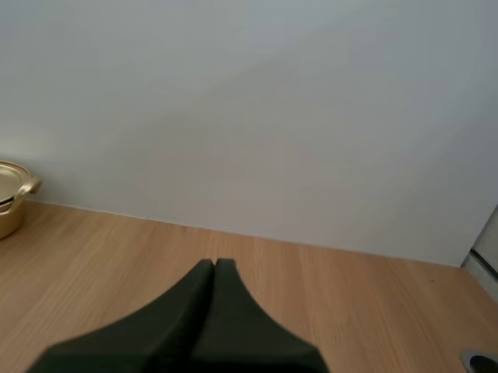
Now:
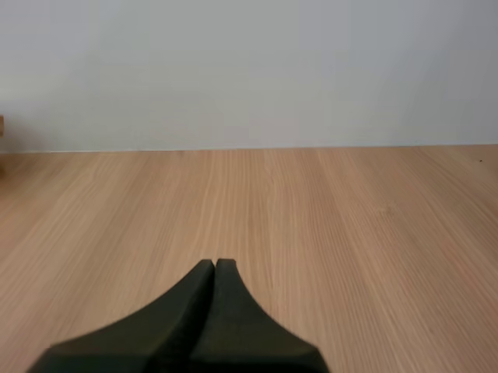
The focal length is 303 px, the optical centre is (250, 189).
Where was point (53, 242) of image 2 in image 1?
[66, 304]
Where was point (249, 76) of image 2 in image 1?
[253, 180]
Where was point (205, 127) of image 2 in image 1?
[208, 211]
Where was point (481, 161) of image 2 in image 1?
[432, 281]
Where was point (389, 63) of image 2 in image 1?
[367, 191]
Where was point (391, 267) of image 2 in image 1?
out of view
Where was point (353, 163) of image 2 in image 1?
[327, 266]
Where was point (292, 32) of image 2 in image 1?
[294, 156]
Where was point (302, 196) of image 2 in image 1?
[280, 293]
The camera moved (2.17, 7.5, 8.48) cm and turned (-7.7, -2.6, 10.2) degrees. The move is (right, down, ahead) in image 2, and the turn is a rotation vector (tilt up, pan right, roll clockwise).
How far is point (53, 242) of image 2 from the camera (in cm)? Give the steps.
In image 1: (66, 304)
Lens distortion: small
Corrected for the turn = (66, 304) rotated by (7.7, 2.6, -10.2) degrees = (110, 284)
Shift in x = 110 - 53 = 57 px
Pixels from centre = 110 - 250 = -140 px
Depth = (focal length * move right - pixels from centre * move ahead) / shift = (303 * 2.17 - (-140) * 8.48) / 57 = (657.51 - (-1187.2)) / 57 = 1844.71 / 57 = 32.4 cm
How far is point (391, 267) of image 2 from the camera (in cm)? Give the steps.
In image 1: out of view, so can't triangulate
Depth by eye ~ 28.5 cm
